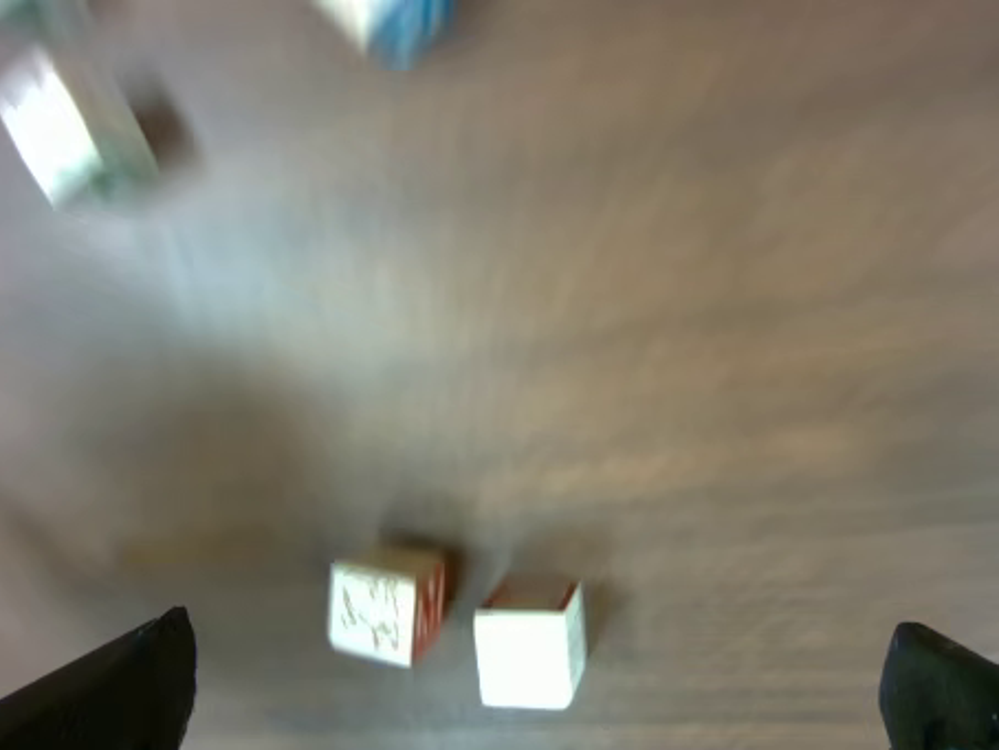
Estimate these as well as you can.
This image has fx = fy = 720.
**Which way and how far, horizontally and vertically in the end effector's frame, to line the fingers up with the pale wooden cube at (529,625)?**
Shift 0.1 inches left and 3.6 inches down.

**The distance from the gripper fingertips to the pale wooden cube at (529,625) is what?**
Something like 5.5 inches.

